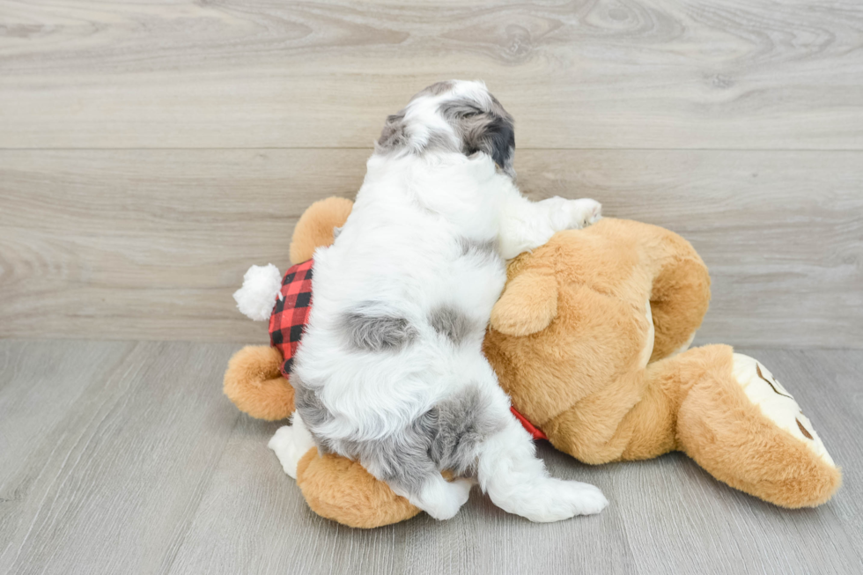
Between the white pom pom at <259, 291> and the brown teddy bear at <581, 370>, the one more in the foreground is the brown teddy bear.
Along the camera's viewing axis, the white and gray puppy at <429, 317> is 45.6 centimeters out.
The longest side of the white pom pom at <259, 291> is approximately 4.5 centimeters.
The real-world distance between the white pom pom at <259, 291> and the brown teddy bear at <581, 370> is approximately 24.9 centimeters.
